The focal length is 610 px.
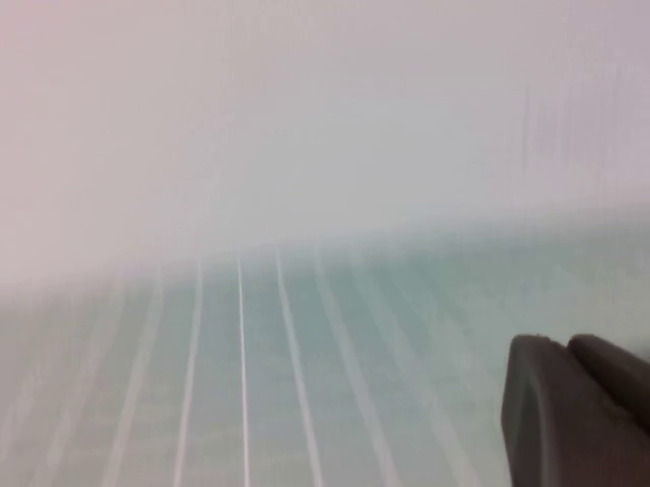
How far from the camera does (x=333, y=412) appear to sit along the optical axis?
0.50m

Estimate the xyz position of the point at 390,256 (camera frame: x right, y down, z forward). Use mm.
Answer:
(89, -1, 800)

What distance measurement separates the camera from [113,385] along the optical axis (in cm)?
56.0

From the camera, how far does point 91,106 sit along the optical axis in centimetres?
65.9

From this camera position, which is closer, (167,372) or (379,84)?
(167,372)

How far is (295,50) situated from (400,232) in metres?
0.26

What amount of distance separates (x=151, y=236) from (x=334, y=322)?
0.25 meters

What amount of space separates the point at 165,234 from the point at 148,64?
7.76 inches

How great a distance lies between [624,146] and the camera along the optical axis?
80.5 centimetres

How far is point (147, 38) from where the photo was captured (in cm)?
63.9

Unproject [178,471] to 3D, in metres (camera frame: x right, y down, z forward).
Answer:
(-0.103, 0.153, 0.444)

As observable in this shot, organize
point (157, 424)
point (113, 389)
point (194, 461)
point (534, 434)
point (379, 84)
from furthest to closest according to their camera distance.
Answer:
point (379, 84) → point (113, 389) → point (157, 424) → point (194, 461) → point (534, 434)

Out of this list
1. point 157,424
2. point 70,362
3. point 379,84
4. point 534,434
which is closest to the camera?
point 534,434

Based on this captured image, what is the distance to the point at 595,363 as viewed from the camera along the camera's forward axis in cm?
9.8

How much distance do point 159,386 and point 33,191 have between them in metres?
0.29

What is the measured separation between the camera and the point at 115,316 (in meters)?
0.70

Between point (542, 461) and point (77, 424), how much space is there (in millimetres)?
499

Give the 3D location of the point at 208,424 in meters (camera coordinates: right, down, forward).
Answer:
(-0.090, 0.134, 0.493)

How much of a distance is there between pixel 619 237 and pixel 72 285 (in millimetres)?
689

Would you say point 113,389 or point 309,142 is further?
point 309,142

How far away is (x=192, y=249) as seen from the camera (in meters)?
0.75

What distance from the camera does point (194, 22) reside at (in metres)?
0.64
